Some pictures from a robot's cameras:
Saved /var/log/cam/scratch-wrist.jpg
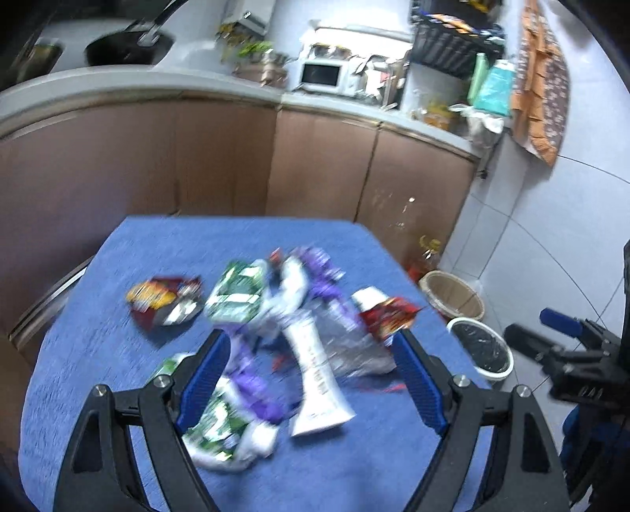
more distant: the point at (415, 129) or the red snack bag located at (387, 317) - The point at (415, 129)
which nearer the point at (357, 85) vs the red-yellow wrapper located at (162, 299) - The red-yellow wrapper located at (162, 299)
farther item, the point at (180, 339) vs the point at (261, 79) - The point at (261, 79)
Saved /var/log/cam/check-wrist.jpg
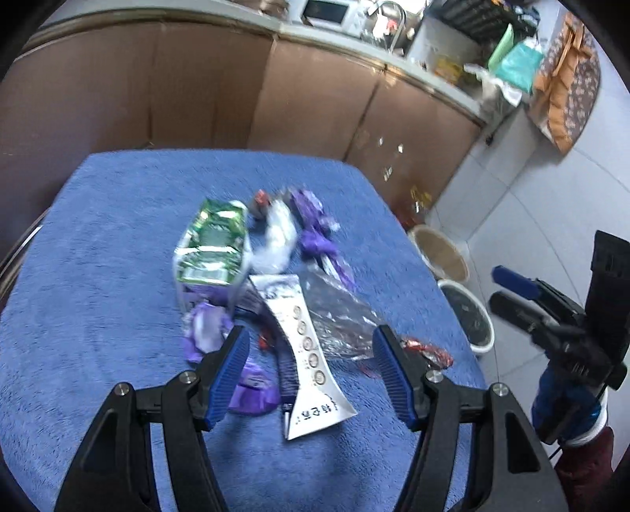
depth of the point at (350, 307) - 20.9 cm
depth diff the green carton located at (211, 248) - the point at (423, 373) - 14.7 cm
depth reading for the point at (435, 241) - 87.7 cm
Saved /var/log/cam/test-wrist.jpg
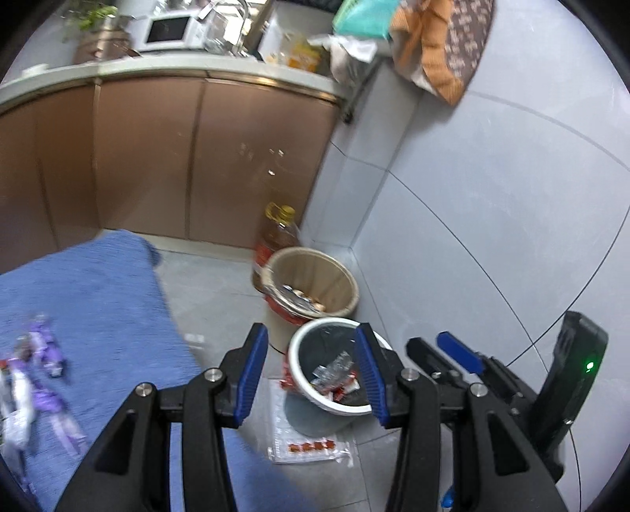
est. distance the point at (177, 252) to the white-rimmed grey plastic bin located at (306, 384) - 84.5 cm
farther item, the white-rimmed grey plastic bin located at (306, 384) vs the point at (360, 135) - The point at (360, 135)
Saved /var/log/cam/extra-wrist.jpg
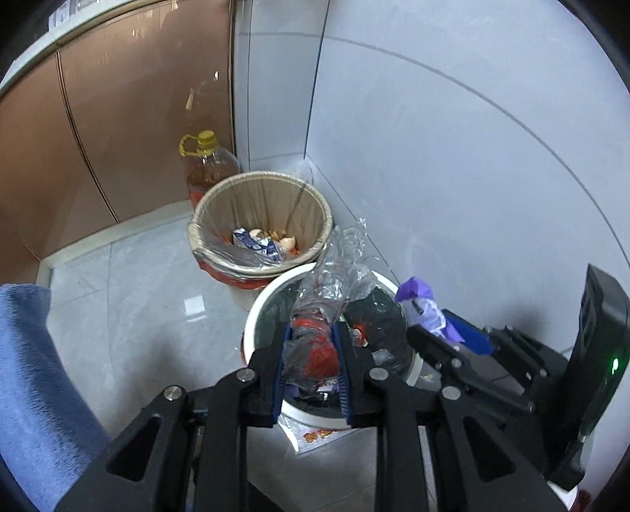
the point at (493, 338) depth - 14.1 cm
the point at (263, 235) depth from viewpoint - 61.5 cm
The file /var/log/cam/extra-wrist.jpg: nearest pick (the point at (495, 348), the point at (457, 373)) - The point at (457, 373)
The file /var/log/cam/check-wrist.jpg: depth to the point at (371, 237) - 35.7 cm
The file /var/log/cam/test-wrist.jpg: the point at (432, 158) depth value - 47.9 cm
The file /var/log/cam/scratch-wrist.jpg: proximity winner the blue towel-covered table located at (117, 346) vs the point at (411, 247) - The blue towel-covered table located at (117, 346)
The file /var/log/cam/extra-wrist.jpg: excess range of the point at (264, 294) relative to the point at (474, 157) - 15.5 cm
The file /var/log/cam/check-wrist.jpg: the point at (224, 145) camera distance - 82.0 cm
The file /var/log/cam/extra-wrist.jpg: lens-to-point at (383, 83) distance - 25.4 cm
